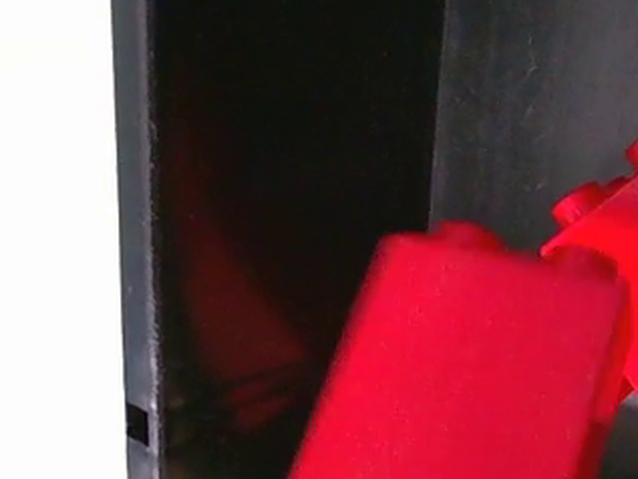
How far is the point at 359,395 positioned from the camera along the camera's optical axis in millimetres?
98

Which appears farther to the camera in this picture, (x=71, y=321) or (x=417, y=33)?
(x=71, y=321)

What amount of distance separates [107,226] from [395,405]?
0.20 meters

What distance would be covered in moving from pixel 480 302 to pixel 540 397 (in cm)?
1.5

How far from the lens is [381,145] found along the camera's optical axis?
15.7 cm

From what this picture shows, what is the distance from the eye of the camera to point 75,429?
0.31 metres

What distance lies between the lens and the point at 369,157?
15.5 cm

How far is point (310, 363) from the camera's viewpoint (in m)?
0.15

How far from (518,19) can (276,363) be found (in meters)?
0.08

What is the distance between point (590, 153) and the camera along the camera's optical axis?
0.15 metres

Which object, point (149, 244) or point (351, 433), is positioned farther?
point (149, 244)

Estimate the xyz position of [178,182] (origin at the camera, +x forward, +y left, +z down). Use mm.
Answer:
(121, 21, -8)

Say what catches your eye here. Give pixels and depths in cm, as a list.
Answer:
- red brick (449, 395): 9.3 cm

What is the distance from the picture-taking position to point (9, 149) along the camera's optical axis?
305 mm

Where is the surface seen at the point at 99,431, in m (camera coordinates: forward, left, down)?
(0.299, 0.081, 0.072)

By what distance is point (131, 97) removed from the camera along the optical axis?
0.382 feet

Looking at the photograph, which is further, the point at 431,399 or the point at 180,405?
the point at 180,405

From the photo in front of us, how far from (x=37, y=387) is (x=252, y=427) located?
20.9 centimetres
